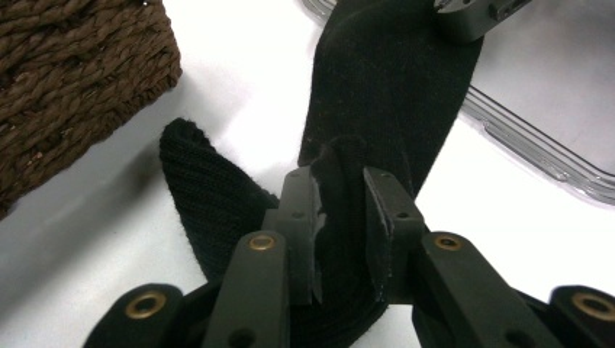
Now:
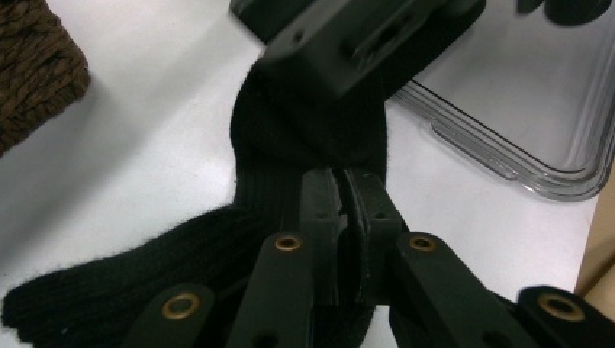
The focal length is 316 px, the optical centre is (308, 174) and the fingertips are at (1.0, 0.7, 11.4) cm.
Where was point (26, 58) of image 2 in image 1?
[143, 52]
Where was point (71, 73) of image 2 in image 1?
[170, 65]
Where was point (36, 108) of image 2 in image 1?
[142, 94]
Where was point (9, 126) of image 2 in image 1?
[123, 109]
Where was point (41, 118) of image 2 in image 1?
[143, 103]
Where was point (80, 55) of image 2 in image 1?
[177, 51]
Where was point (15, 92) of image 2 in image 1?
[131, 80]
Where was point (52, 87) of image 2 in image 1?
[156, 77]
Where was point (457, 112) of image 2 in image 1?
[510, 115]
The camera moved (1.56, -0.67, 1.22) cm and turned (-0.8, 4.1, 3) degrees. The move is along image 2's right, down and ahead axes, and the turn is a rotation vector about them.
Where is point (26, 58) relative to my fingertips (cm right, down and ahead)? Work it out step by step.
Match in image 1: (143, 52)
Lens distortion: small
Corrected for the turn = (143, 52) rotated by (0.8, -4.1, -3) degrees = (105, 51)
Shift in x = 105 − 26 = 79 px
Pixels from centre = 105 − 308 = -203 px
Depth = (focal length × move right − pixels from centre × move ahead) / shift = (316 × 1.56 − (-203) × 1.22) / 79 = (492.96 − (-247.66)) / 79 = 740.62 / 79 = 9.4 cm
Right of the camera = (x − centre x) × depth / focal length = (26 − 308) × 9.4 / 316 = -8.4 cm
Down from the camera = (y − centre y) × depth / focal length = (58 − 174) × 9.4 / 316 = -3.5 cm
From the fingertips = (right, down, depth) − fingertips = (-8.4, -3.5, 9.4) − (1.0, 0.7, 11.4) = (-9.4, -4.2, -2.0) cm
If I closed now, would that point be between the fingertips? no
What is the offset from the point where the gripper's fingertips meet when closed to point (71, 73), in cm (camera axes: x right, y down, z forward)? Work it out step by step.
Match in image 1: (170, 65)
Lens distortion: small
Corrected for the turn = (170, 65) rotated by (0.8, -4.1, -3) degrees = (135, 64)
Shift in x = 135 − 71 = 64 px
Pixels from centre = 135 − 308 = -173 px
Depth = (focal length × move right − pixels from centre × move ahead) / shift = (316 × 1.56 − (-173) × 1.22) / 64 = (492.96 − (-211.06)) / 64 = 704.02 / 64 = 11.0 cm
Right of the camera = (x − centre x) × depth / focal length = (71 − 308) × 11.0 / 316 = -8.2 cm
Down from the camera = (y − centre y) × depth / focal length = (73 − 174) × 11.0 / 316 = -3.5 cm
From the fingertips = (right, down, depth) − fingertips = (-8.2, -3.5, 11.0) − (1.0, 0.7, 11.4) = (-9.2, -4.2, -0.4) cm
If I closed now, would that point be between the fingertips? no
